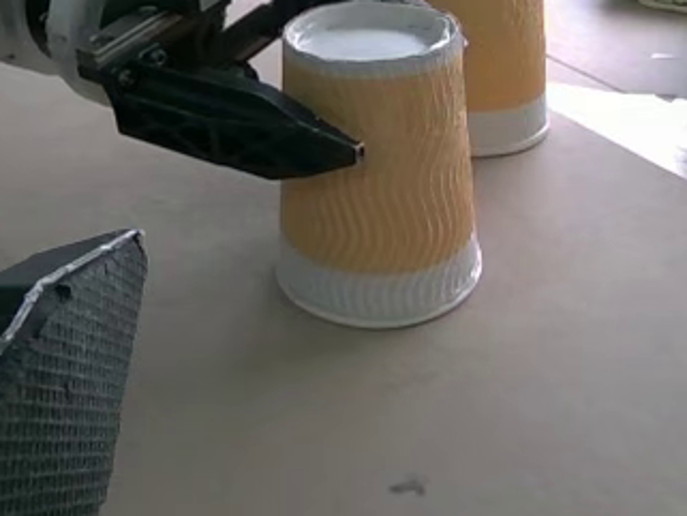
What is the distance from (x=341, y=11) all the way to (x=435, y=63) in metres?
0.040

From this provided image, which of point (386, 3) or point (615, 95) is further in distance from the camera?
point (615, 95)

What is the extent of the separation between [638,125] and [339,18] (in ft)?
0.605

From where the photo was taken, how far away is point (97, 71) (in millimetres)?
248

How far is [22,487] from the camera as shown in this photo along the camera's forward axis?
73 mm

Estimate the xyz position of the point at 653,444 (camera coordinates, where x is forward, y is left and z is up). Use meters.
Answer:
(0.230, -0.083, -0.049)

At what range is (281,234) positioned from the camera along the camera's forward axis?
0.953 feet

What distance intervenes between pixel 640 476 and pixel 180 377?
0.132 meters

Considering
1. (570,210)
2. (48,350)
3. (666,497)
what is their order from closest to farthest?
(48,350) < (666,497) < (570,210)

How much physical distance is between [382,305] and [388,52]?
0.261 ft

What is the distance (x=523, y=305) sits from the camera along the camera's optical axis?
28.1cm

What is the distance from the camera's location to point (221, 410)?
25.0 centimetres

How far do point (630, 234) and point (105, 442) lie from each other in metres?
0.256

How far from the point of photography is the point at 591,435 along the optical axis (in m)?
0.235

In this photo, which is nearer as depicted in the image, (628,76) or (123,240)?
(123,240)

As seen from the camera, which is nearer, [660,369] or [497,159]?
[660,369]

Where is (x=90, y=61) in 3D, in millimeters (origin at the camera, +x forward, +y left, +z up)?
(248, 74, 58)

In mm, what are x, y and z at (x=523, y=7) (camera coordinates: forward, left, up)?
(335, -73, 102)

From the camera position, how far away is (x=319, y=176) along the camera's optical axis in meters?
0.260

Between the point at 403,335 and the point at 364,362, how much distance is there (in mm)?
17

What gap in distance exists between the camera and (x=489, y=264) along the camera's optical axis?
0.300 meters

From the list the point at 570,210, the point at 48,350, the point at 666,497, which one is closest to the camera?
the point at 48,350

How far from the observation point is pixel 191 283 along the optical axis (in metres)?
0.297
